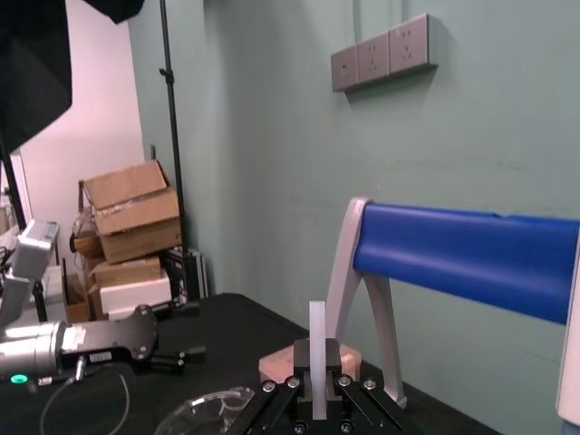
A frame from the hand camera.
farther from camera: the rod @ (x=317, y=348) or point (x=140, y=91)? Answer in JSON.
=> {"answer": "point (x=140, y=91)"}
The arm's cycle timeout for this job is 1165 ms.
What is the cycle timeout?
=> The cycle timeout is 1165 ms.
How far is point (x=468, y=97) to point (x=201, y=218)? Report lengths in centimeters. Answer in JSON.
=> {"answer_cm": 141.0}
Find the depth of point (x=201, y=218). Report lengths in centimeters. Answer in JSON.
=> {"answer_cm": 179.8}
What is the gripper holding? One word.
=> Stick
Judging from the image, how far is point (x=140, y=91) from the rod @ (x=317, y=348)? Report lengths in centimeters. Answer in JSON.
=> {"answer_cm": 264.4}
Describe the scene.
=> A black-covered table stands against a pale green wall, with a blue panel on a light-coloured frame at the right. A robot arm is at the left, and cardboard boxes are piled up in the background. Black gripper jaws are in the foreground.
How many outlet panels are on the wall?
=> There are three outlet panels on the wall.
